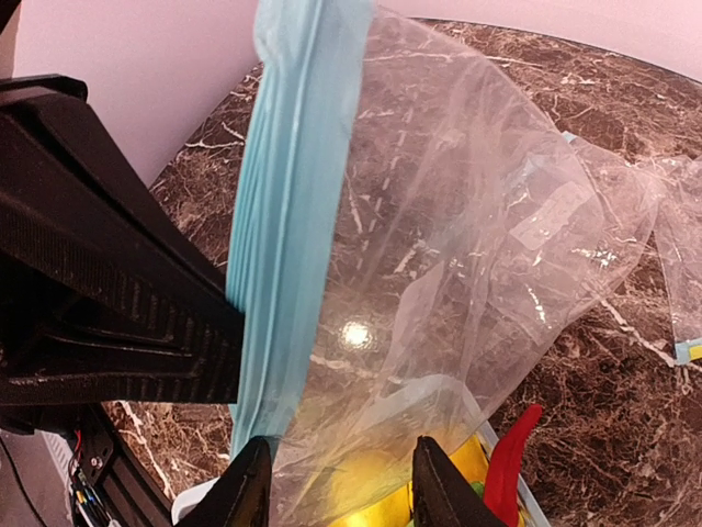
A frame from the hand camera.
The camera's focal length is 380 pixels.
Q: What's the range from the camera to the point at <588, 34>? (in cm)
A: Estimated at 37.3 centimetres.
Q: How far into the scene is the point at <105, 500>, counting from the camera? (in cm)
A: Somewhere near 30.5 centimetres.
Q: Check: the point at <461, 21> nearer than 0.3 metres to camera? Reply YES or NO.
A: NO
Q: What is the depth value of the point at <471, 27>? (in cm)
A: It's 44.9 centimetres away.
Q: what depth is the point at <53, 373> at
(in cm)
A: I'd estimate 6.3 centimetres.
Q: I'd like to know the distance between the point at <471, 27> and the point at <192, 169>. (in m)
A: Somewhere around 0.454 metres.
